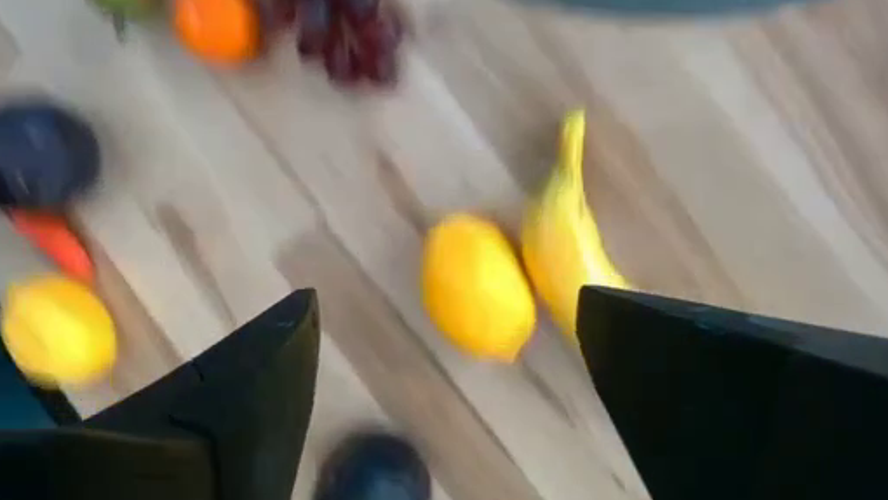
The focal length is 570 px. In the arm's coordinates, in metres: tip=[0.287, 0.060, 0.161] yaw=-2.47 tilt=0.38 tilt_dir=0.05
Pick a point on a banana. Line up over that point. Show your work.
Banana: at (568, 263)
Going straight down, the gripper lands at: (529, 211)
Error right in the picture ≈ 0.018 m
Error up in the picture ≈ -0.021 m
Picture right, in the arm's axes = (cos(yaw), sin(yaw)) = (cos(-2.47), sin(-2.47)) = (-0.783, -0.622)
Picture up, in the arm's axes = (-sin(yaw), cos(yaw)) = (0.622, -0.783)
Move = error right · picture right + error up · picture up = 0.018 · (-0.783, -0.622) + (-0.021) · (0.622, -0.783) = (-0.027, 0.005) m
Target = tip + move = (0.287, 0.060) + (-0.027, 0.005) = (0.260, 0.065) m
Distance to move = √((-0.027)² + 0.005²) = 0.027 m
Already lined up (within 0.02 m)? 0.027 ≥ 0.02, so no
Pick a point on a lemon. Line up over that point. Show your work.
Lemon: at (479, 300)
Going straight down, the gripper lands at: (529, 211)
Error right in the picture ≈ -0.017 m
Error up in the picture ≈ -0.035 m
Picture right, in the arm's axes = (cos(yaw), sin(yaw)) = (cos(-2.47), sin(-2.47)) = (-0.783, -0.622)
Picture up, in the arm's axes = (-sin(yaw), cos(yaw)) = (0.622, -0.783)
Move = error right · picture right + error up · picture up = -0.017 · (-0.783, -0.622) + (-0.035) · (0.622, -0.783) = (-0.008, 0.038) m
Target = tip + move = (0.287, 0.060) + (-0.008, 0.038) = (0.279, 0.098) m
Distance to move = √((-0.008)² + 0.038²) = 0.039 m
Already lined up (within 0.02 m)? 0.039 ≥ 0.02, so no
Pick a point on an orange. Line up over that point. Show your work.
Orange: at (216, 11)
Going straight down, the gripper lands at: (529, 211)
Error right in the picture ≈ -0.146 m
Error up in the picture ≈ 0.092 m
Picture right, in the arm's axes = (cos(yaw), sin(yaw)) = (cos(-2.47), sin(-2.47)) = (-0.783, -0.622)
Picture up, in the arm's axes = (-sin(yaw), cos(yaw)) = (0.622, -0.783)
Move = error right · picture right + error up · picture up = -0.146 · (-0.783, -0.622) + 0.092 · (0.622, -0.783) = (0.172, 0.019) m
Target = tip + move = (0.287, 0.060) + (0.172, 0.019) = (0.459, 0.079) m
Distance to move = √(0.172² + 0.019²) = 0.173 m
Already lined up (within 0.02 m)? 0.173 ≥ 0.02, so no
